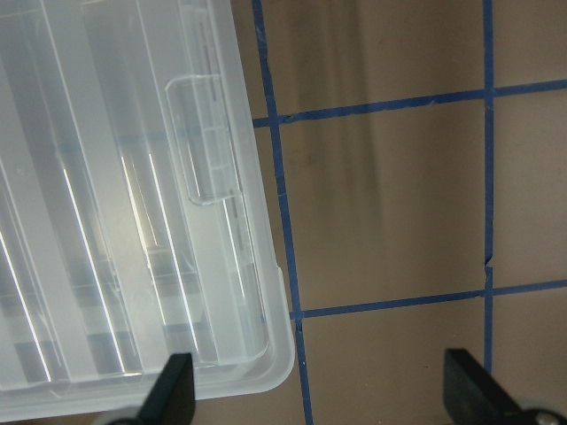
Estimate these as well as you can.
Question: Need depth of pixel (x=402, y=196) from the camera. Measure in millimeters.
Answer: About 478 mm from the camera.

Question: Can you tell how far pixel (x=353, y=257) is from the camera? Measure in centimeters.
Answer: It's 49.7 cm away.

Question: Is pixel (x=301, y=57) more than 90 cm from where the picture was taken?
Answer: No.

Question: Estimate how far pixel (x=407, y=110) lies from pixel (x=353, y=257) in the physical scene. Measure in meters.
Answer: 0.180 m or so.

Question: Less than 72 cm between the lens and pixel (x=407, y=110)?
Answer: Yes.

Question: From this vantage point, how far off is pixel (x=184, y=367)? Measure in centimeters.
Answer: Roughly 13.5 cm.

